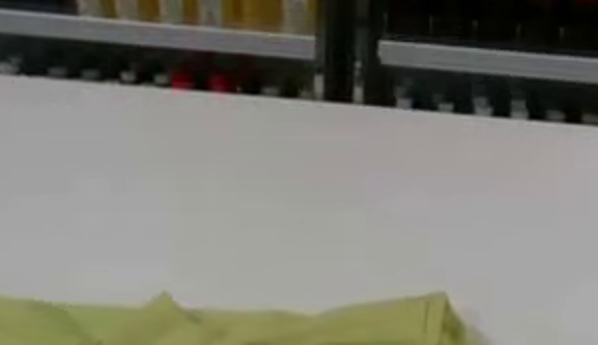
Could you estimate how far the spot at pixel x=390, y=329 is from the camera? (Unit: mm)
337
how far is the spot at pixel x=596, y=213 from the spot at pixel x=448, y=65 in real life
(Unit: mm)
659
Distance of the spot at pixel x=243, y=275 from the lens? (Unit: mm)
387
nearer the camera? the spot at pixel x=189, y=107 or the spot at pixel x=448, y=65
spot at pixel x=189, y=107
For this image, determine the depth of the spot at pixel x=568, y=169. (Unit: mm)
522
The spot at pixel x=596, y=213 is how far from the camera? (Unit: mm)
457
